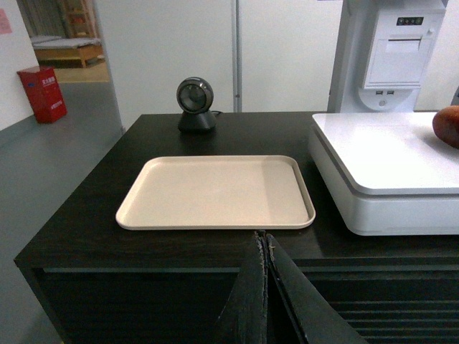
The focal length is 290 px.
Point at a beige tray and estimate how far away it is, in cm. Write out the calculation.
Pixel: (220, 191)
Edge pixels: (128, 193), (307, 191)
Size in pixels = sqrt((307 - 128)^2 + (193 - 191)^2) = 179 px
Real size ≈ 30.4 cm
Depth = focal length * real size / size in pixels = 290 * 30.4 / 179 = 49.3 cm
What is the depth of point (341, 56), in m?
0.635
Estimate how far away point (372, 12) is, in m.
0.540
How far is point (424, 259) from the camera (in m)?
0.371
